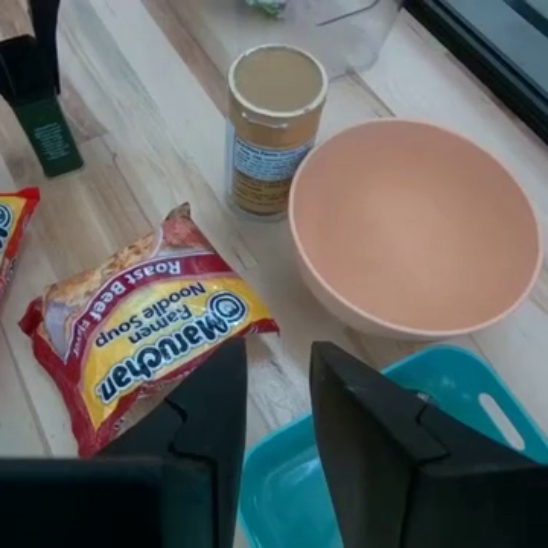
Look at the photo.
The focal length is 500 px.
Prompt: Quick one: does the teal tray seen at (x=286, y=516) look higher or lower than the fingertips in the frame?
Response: lower

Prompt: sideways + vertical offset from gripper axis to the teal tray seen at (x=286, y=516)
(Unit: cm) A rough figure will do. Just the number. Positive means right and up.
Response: [2, -17]

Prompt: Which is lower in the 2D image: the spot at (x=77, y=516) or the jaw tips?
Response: the spot at (x=77, y=516)

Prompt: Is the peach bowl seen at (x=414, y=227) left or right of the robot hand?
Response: right

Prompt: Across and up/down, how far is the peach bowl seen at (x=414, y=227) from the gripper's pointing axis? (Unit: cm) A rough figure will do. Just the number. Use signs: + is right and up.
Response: [12, -4]

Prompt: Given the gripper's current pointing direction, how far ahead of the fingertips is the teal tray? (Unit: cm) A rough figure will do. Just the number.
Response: 11

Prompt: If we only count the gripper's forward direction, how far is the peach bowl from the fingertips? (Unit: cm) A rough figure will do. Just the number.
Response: 24

